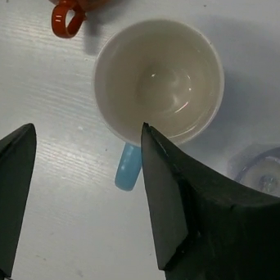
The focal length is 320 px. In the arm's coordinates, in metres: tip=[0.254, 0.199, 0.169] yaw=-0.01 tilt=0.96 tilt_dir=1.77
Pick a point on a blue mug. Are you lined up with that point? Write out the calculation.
Blue mug: at (157, 82)
Spot straight below the gripper: (116, 127)
Gap right in the picture ≈ 0.016 m
Gap up in the picture ≈ 0.036 m
Picture right, in the arm's axes = (cos(yaw), sin(yaw)) = (cos(-0.01), sin(-0.01)) = (1.000, -0.010)
Picture up, in the arm's axes = (-sin(yaw), cos(yaw)) = (0.010, 1.000)
Move = gap right × picture right + gap up × picture up = 0.016 × (1.000, -0.010) + 0.036 × (0.010, 1.000) = (0.016, 0.036) m
New position = tip + move = (0.254, 0.199) + (0.016, 0.036) = (0.270, 0.235) m
Distance to move = √(0.016² + 0.036²) = 0.039 m
Lined up (within 0.02 m)? 0.039 ≥ 0.02, so no
